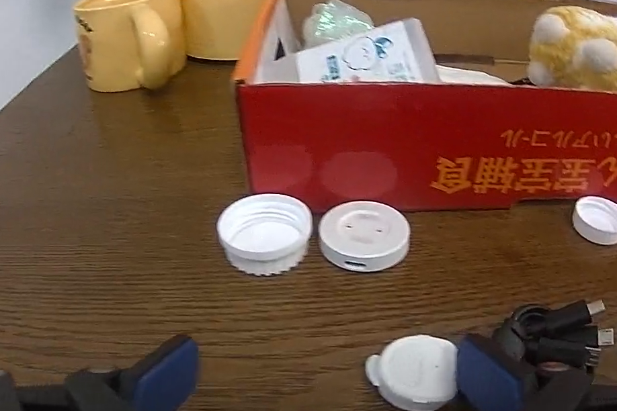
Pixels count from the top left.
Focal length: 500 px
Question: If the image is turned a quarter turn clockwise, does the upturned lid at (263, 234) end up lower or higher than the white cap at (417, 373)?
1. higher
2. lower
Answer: 1

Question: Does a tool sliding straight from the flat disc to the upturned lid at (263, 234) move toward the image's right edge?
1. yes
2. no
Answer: 2

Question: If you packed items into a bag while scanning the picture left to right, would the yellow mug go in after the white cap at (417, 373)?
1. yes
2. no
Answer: 2

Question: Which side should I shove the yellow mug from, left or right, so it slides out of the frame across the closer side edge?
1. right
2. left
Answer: 1

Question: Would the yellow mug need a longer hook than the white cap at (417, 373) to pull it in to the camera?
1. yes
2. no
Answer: 1

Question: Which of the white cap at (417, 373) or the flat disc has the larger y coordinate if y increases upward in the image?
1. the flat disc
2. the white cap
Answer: 1

